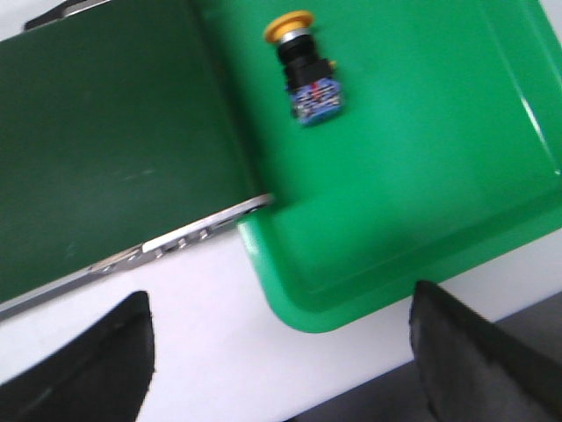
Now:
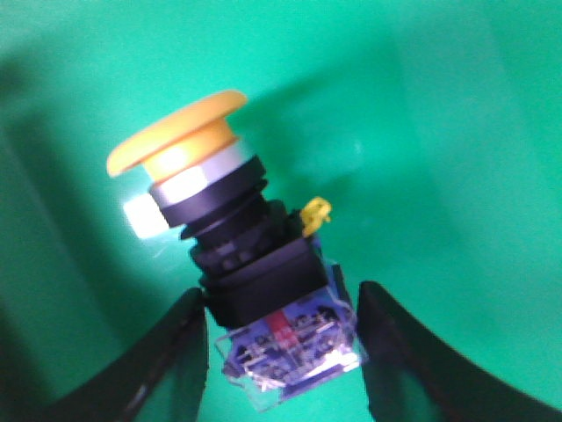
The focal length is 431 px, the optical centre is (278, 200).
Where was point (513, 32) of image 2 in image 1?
out of view
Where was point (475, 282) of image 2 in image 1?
[405, 102]
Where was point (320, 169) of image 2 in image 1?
[330, 48]
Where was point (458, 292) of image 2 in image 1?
[397, 107]
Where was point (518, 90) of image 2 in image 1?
[419, 16]
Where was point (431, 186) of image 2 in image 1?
[382, 57]
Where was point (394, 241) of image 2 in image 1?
[366, 82]
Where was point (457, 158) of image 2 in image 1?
[393, 45]
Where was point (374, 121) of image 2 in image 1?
[355, 28]
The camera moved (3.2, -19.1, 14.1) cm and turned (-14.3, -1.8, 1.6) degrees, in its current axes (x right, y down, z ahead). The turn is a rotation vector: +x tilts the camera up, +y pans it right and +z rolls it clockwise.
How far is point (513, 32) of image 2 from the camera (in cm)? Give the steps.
In image 1: out of view, so can't triangulate
Estimated depth ≈ 15.1 cm
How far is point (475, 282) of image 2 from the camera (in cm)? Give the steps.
In image 1: (405, 102)
Lens distortion: small
With the camera's turn undone = (405, 102) rotated by (14.3, 1.8, -1.6) degrees = (428, -27)
Shift in y = -27 - 282 = -309 px
Pixels from centre = -27 - 200 = -227 px
Depth = (focal length · move down - pixels from centre · move ahead) / shift = (431 · (-19.1) - (-227) · 14.1) / (-309) = (-8232.1 - (-3200.7)) / (-309) = -5031.4 / (-309) = 16.3 cm
